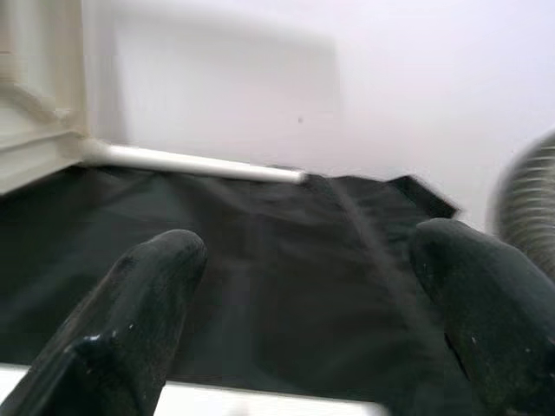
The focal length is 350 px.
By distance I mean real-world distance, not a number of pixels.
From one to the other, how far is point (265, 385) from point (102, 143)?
426mm

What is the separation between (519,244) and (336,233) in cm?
20.5

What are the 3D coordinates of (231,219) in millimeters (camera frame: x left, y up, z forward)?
(61, -20, 457)

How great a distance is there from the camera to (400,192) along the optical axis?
1.987ft

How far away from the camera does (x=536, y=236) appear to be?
10.97 inches

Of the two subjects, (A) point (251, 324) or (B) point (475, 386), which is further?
(A) point (251, 324)

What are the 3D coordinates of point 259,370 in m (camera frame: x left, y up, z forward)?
(0.012, -0.112, 0.235)

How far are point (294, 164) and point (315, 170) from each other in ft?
0.126

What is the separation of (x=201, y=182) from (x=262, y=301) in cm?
26.9

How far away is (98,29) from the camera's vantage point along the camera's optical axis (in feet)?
1.711

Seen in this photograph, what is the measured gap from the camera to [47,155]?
1.397 ft

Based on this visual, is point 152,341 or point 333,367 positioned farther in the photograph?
point 333,367

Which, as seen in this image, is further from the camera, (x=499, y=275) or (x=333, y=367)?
(x=333, y=367)

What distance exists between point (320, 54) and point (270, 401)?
0.502m

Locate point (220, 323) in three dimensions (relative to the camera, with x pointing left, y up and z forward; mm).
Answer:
(45, -94, 275)

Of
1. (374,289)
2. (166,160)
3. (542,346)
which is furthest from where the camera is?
(166,160)

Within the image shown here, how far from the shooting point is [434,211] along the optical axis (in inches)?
22.09

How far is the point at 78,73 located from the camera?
44.5 centimetres

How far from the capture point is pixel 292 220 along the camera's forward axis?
0.472 metres

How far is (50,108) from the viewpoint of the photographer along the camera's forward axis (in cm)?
42.1

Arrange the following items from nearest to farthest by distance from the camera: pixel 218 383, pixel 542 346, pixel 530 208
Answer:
pixel 542 346, pixel 218 383, pixel 530 208

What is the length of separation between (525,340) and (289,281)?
298 millimetres

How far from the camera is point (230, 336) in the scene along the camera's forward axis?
0.263 meters
